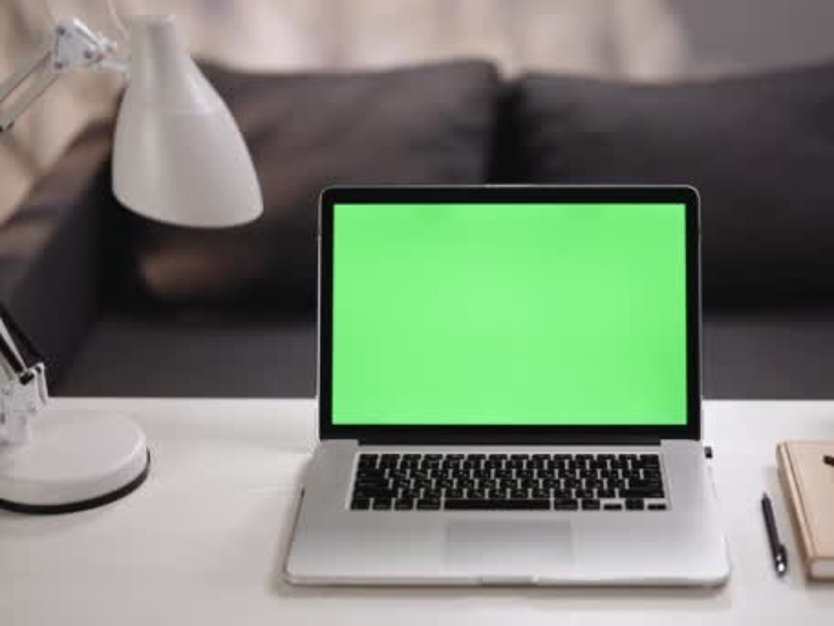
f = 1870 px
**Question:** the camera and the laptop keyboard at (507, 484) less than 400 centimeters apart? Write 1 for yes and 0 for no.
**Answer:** 1

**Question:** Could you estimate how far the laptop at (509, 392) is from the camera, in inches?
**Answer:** 68

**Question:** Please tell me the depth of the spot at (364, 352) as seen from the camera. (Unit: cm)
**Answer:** 174

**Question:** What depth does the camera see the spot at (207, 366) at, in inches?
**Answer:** 89

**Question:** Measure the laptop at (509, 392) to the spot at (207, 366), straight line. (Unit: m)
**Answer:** 0.64

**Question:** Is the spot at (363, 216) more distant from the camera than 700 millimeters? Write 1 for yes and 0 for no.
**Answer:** 1

